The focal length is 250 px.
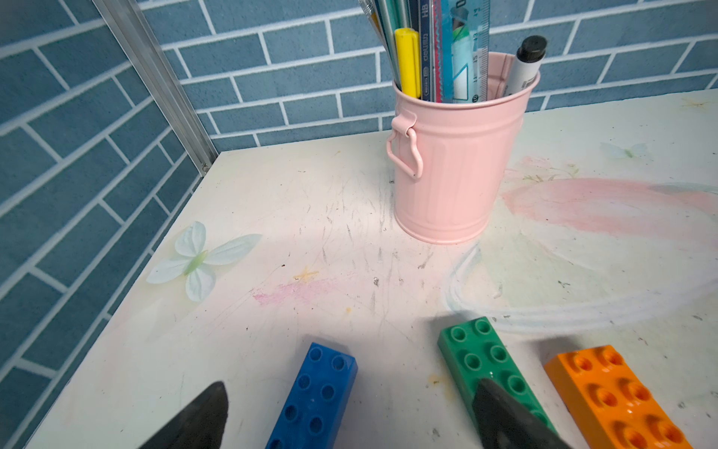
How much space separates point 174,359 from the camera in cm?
20.5

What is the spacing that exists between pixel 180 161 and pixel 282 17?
10.43 inches

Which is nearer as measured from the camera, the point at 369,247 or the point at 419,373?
the point at 419,373

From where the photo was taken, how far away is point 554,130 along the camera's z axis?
1.086ft

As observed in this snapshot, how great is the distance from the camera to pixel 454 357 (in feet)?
0.506

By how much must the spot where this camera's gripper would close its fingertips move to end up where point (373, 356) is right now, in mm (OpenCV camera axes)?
(16, 28, 86)

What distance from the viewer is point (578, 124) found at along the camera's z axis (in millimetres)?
331

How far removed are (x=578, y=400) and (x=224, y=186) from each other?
415 millimetres

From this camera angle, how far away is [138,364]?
0.207 metres

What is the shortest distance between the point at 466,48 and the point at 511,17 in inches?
10.53

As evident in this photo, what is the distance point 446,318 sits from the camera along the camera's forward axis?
191 mm

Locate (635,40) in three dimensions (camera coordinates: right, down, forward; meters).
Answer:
(0.369, -0.242, 0.328)

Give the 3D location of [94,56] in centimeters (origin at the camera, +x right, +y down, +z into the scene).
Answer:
(-31.3, -21.1, 30.8)

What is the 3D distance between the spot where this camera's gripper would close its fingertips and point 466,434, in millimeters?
100

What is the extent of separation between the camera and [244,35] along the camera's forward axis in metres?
0.351

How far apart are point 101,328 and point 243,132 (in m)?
0.332

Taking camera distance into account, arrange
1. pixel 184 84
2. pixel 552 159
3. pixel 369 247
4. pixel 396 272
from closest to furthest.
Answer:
pixel 396 272 < pixel 369 247 < pixel 552 159 < pixel 184 84

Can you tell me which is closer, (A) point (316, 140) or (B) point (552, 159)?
(B) point (552, 159)

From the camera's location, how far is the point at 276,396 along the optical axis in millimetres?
174

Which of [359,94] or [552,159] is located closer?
[552,159]

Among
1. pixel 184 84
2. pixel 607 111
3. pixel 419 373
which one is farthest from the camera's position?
pixel 184 84

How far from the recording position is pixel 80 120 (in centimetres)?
28.9

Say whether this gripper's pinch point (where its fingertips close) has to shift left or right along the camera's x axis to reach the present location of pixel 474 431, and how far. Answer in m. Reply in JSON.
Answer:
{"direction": "right", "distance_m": 0.072}

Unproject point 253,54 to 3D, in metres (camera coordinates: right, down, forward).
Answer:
(-0.142, -0.252, 0.366)

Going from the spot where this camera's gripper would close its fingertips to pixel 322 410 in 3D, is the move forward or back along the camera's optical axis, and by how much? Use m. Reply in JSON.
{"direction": "forward", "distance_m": 0.051}

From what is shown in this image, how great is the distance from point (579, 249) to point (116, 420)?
1.251ft

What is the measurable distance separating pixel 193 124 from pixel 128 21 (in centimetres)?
13.2
